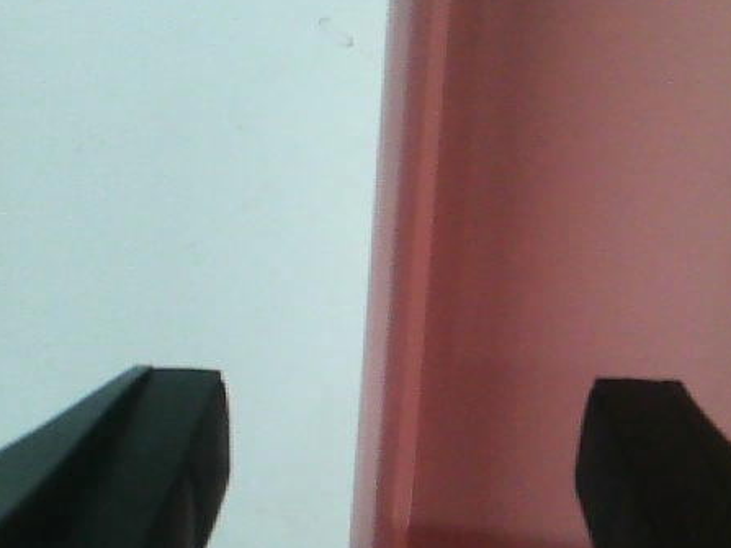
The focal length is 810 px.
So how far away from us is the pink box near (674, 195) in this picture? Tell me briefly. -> Looks like 24.7 cm.
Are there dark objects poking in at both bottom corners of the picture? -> Yes, one on each side.
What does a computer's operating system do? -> It manages the computer's hardware and lets other programs run on it.
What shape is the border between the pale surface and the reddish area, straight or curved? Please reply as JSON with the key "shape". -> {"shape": "straight"}
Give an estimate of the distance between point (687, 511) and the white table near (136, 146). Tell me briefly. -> Straight line: 22.3 cm.
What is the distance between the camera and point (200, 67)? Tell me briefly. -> 26.4 cm.
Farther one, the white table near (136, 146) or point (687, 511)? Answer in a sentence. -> The more distant is the white table near (136, 146).
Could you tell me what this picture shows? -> A blurry close-up of a pale, whitish surface beside a reddish-pink object with a raised edge, with two dark gripper fingers at the bottom corners.
